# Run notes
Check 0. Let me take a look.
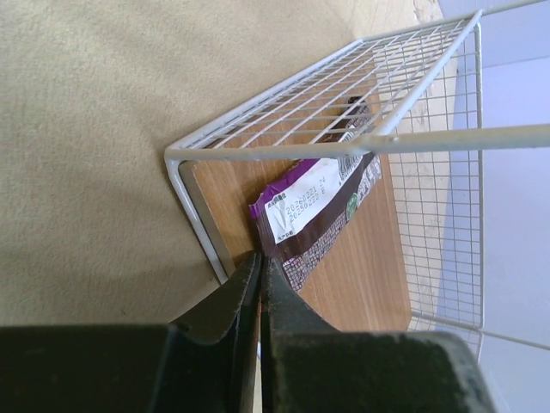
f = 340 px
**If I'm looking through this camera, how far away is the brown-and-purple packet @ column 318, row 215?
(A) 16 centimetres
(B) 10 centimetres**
A

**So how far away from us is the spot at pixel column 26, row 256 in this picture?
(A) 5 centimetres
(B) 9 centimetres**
B

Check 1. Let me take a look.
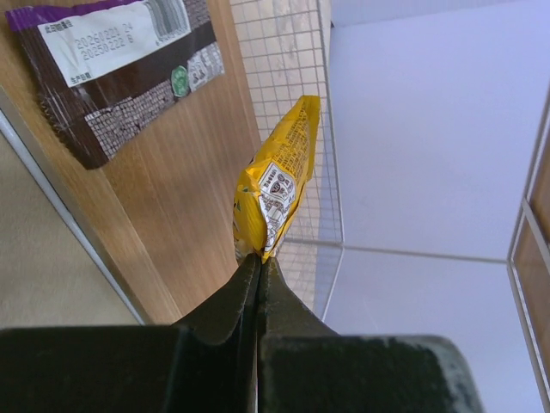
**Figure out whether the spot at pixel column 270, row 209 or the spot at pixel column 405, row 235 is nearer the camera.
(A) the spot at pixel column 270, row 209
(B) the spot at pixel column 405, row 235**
A

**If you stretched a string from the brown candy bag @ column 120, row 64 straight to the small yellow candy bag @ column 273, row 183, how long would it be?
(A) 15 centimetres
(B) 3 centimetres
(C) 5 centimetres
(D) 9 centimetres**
D

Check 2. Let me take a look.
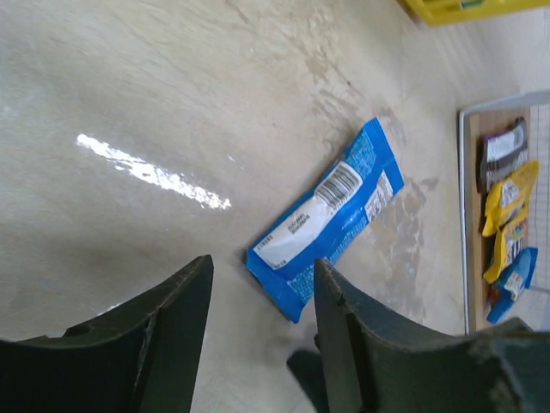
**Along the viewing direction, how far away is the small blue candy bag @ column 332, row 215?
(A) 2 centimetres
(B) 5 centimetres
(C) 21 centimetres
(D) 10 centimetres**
C

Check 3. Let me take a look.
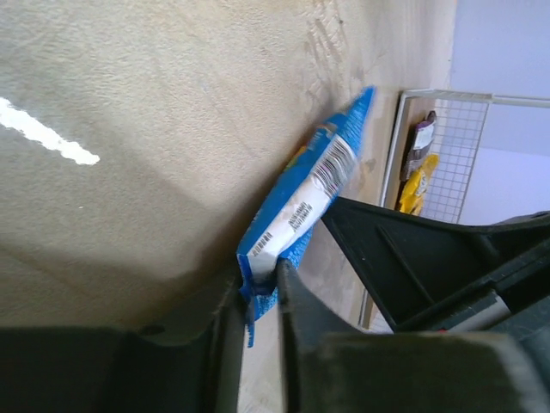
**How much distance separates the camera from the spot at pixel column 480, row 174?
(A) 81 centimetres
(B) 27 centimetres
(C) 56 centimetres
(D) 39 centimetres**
A

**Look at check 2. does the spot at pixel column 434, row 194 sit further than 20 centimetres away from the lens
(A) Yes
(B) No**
A

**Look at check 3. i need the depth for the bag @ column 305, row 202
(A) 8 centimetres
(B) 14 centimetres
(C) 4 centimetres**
B

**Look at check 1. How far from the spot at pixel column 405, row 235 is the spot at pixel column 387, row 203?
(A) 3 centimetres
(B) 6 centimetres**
B

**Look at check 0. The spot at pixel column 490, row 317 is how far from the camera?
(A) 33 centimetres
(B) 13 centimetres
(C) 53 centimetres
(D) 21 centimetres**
C

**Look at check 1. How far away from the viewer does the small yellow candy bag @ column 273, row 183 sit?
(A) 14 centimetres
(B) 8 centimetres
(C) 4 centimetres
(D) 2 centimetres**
A

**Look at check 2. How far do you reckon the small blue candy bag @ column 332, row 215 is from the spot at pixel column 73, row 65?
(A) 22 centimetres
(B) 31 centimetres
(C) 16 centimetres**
C

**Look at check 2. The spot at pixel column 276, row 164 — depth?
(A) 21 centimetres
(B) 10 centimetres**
A

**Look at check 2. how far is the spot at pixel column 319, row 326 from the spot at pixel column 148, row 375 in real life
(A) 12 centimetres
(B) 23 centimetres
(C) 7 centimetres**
C

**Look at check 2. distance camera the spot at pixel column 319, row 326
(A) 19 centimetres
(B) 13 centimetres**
B

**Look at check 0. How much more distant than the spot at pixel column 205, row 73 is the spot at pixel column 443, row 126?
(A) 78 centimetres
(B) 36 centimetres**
B

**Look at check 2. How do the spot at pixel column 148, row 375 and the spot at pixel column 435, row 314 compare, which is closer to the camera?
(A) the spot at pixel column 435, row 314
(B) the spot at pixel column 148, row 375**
B

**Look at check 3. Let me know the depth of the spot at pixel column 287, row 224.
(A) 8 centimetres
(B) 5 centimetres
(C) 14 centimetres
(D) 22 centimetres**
C

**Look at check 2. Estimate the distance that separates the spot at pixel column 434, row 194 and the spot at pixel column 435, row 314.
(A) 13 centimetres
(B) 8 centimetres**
A

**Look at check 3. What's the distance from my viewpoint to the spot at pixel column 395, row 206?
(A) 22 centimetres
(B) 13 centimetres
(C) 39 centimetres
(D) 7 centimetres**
C

